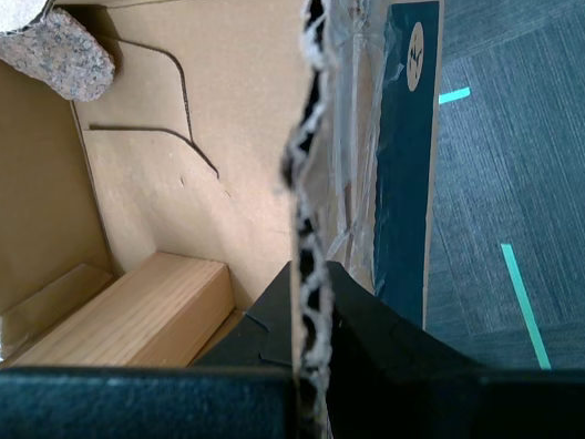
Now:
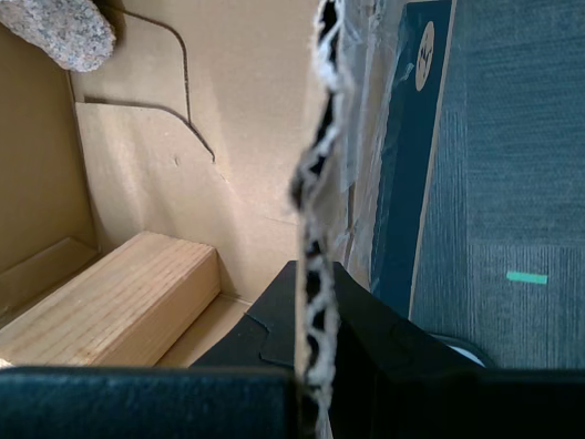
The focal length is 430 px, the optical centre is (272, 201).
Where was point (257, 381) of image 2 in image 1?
on the gripper
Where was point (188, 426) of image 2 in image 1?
on the gripper
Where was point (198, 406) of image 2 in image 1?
on the gripper
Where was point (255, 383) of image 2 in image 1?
on the gripper
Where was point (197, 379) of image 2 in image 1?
on the gripper
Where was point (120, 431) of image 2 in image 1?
on the gripper
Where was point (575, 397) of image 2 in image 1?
on the gripper
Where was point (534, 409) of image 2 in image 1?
on the gripper
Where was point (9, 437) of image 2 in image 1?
on the gripper
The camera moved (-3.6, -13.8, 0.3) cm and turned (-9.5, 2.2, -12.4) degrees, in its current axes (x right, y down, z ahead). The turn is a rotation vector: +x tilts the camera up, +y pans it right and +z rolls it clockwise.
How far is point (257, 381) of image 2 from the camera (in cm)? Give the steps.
Match in image 1: it moves with the camera, so can't triangulate
Depth ~ 3.4 cm
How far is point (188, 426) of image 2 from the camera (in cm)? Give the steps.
Match in image 1: it moves with the camera, so can't triangulate
Depth ~ 3.5 cm
